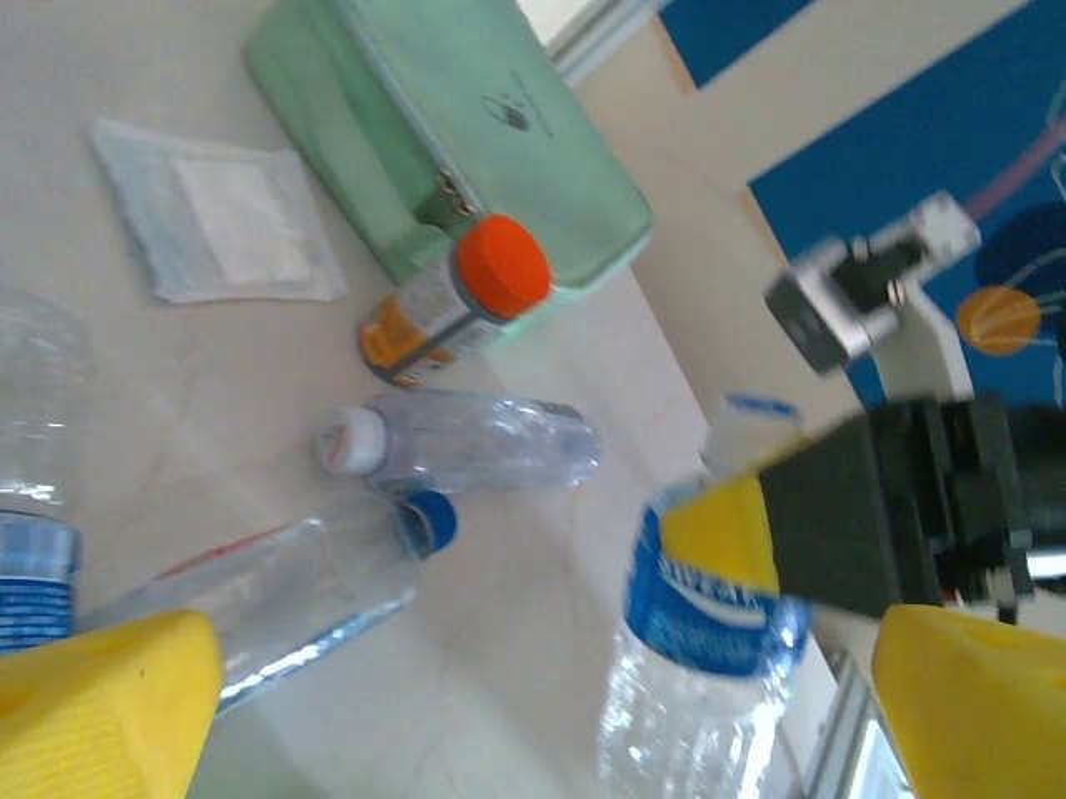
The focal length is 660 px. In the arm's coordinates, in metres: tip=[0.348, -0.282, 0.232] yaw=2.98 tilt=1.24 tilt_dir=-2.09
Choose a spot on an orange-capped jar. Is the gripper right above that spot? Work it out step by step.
Orange-capped jar: at (453, 308)
Where the gripper would land: (88, 777)
Gap right in the picture ~ 0.070 m
Gap up in the picture ~ 0.206 m
Picture right, in the arm's axes = (cos(yaw), sin(yaw)) = (cos(2.98), sin(2.98)) = (-0.987, 0.161)
Picture up, in the arm's axes = (-sin(yaw), cos(yaw)) = (-0.161, -0.987)
Move = gap right * picture right + gap up * picture up = 0.070 * (-0.987, 0.161) + 0.206 * (-0.161, -0.987) = (-0.102, -0.192) m
Target = tip + move = (0.348, -0.282) + (-0.102, -0.192) = (0.246, -0.474) m
Length of the move = sqrt((-0.102)**2 + (-0.192)**2) = 0.217 m
Lined up (within 0.02 m)? 0.217 >= 0.02, so no
